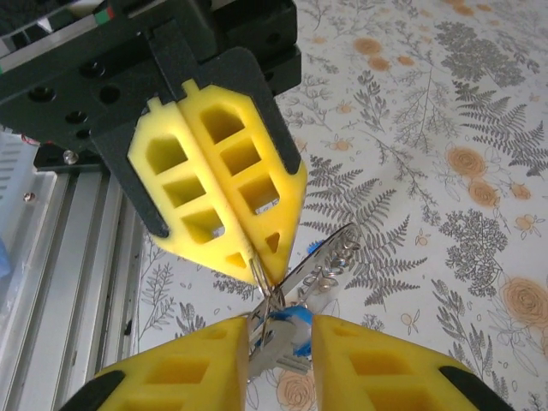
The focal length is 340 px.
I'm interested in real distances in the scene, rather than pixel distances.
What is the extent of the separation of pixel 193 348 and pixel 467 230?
0.977 feet

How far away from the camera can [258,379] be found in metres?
0.228

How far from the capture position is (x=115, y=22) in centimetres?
8.8

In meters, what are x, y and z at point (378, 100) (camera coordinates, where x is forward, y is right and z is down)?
(0.394, 0.120, -0.124)

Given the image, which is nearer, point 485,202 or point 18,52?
point 18,52

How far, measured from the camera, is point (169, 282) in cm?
26.4

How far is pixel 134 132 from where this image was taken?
0.095 meters

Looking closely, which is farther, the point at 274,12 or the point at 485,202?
the point at 485,202

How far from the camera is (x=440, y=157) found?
34.8 cm

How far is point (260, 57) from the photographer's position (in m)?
0.133

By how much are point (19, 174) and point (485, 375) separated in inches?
16.84

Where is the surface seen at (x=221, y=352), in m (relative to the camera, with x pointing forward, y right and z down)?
(0.070, -0.012, 0.031)

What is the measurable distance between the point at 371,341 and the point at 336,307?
193 millimetres

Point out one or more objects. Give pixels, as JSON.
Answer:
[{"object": "blue-headed key", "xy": [295, 338]}]

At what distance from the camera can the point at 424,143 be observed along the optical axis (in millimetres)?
359

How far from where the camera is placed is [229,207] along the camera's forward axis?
0.323 ft

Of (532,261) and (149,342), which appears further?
(532,261)

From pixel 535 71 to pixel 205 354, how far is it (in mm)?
557
